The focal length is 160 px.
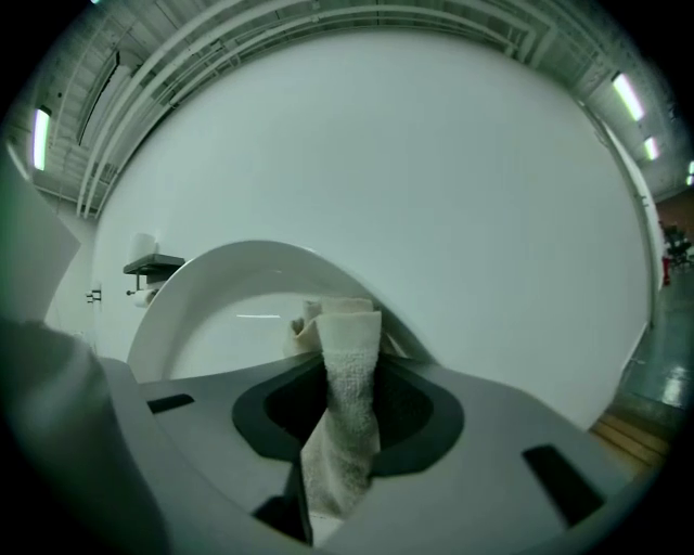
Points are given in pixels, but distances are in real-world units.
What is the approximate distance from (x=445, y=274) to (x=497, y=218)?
145 mm

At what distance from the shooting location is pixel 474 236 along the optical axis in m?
0.203

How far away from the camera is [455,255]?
0.202 meters

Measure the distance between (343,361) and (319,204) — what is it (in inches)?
8.59

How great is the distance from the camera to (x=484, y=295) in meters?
0.188

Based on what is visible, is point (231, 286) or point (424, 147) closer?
point (231, 286)

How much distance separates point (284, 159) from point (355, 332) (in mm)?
328

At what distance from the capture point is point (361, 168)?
24.2 centimetres

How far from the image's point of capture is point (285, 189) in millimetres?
248

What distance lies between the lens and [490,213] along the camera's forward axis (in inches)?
8.15

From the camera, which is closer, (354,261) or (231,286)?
(231,286)

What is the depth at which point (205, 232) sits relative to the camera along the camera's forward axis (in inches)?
10.18

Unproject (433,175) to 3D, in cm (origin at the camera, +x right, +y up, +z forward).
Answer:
(13.8, 16.3, 22.8)

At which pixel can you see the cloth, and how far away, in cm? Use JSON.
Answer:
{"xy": [344, 379], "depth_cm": 9.0}

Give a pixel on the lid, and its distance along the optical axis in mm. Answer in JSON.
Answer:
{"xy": [233, 292], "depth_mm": 133}

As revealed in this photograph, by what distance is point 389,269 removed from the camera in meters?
0.209

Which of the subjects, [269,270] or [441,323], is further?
[441,323]

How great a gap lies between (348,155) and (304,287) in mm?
252

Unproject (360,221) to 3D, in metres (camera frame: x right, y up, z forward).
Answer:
(0.016, 0.074, 0.224)
